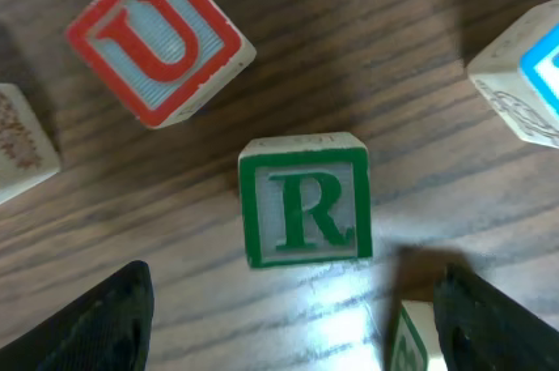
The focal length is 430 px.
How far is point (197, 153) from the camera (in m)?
0.13
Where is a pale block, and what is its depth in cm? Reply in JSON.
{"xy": [415, 353], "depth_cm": 11.2}
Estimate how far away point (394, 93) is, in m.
0.12
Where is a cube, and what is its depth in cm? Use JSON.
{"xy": [305, 192], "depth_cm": 9.7}
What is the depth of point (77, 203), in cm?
12.8
